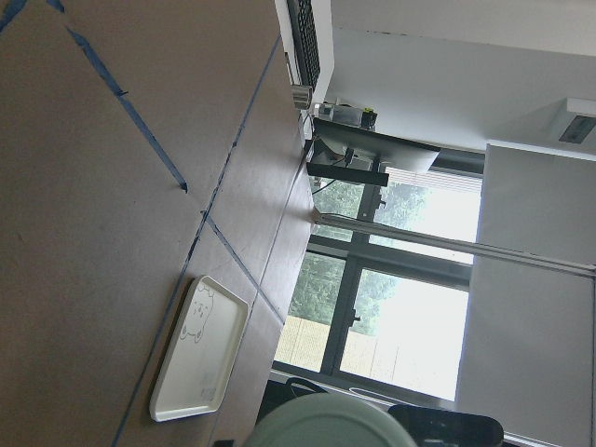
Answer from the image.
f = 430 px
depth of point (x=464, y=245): 1402 mm
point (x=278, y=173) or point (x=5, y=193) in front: point (x=5, y=193)
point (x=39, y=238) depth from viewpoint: 364 mm
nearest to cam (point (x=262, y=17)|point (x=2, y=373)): point (x=2, y=373)
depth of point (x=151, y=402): 611 mm
